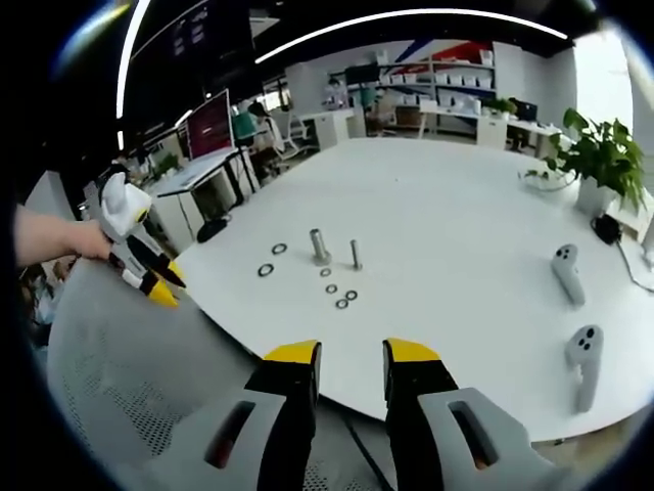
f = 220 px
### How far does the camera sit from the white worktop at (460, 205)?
Close to 0.47 m.

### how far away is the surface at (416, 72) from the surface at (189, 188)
Just about 5.37 m.

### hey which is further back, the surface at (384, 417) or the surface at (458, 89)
I'd go with the surface at (458, 89).

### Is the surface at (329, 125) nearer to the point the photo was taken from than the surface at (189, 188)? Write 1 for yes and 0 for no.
0

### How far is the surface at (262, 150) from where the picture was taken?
About 2.55 m from the camera.

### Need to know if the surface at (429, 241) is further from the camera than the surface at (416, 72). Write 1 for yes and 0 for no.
0

